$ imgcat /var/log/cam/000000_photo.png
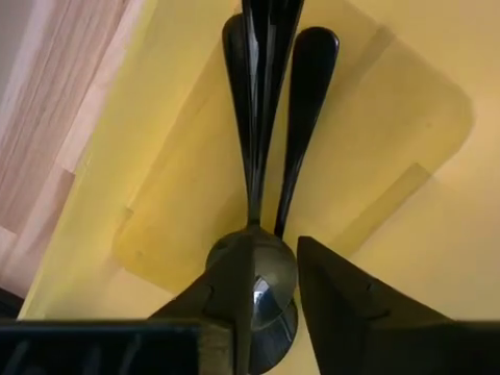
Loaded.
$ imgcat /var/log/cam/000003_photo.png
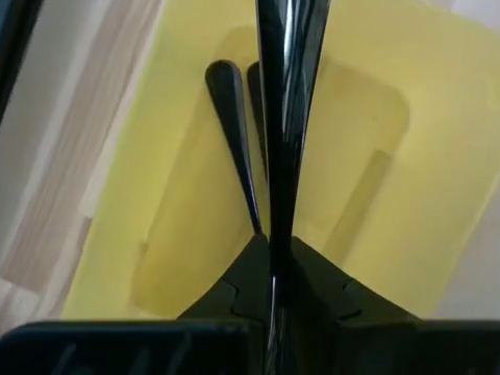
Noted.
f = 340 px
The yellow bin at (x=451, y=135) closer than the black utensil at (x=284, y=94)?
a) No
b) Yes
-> a) No
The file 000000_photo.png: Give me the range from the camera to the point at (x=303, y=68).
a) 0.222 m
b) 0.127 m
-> b) 0.127 m
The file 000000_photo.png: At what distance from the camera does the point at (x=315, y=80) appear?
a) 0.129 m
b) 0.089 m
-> a) 0.129 m
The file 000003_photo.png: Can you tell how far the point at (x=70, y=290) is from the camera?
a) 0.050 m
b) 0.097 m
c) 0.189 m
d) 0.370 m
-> c) 0.189 m
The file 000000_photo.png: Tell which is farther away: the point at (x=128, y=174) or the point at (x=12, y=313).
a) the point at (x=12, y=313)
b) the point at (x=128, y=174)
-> a) the point at (x=12, y=313)
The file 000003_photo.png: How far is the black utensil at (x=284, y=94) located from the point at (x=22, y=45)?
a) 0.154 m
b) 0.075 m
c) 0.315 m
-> a) 0.154 m
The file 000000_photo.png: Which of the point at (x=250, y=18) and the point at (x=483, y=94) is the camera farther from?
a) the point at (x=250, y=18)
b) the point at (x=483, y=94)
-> b) the point at (x=483, y=94)
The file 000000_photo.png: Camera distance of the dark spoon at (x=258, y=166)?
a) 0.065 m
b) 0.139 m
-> b) 0.139 m
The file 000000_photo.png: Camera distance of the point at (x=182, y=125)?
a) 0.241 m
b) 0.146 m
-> b) 0.146 m
